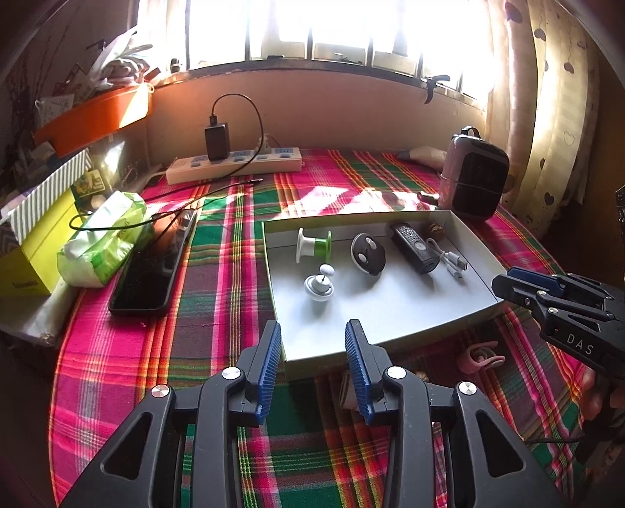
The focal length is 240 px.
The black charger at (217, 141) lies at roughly 0.36 m from the camera.
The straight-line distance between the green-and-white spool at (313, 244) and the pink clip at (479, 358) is 0.18 m.
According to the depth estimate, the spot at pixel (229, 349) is 0.17 m from the camera.
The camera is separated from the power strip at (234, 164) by 0.38 m.
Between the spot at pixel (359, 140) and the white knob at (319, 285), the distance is 0.48 m.
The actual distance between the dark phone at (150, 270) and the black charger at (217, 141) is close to 0.27 m.
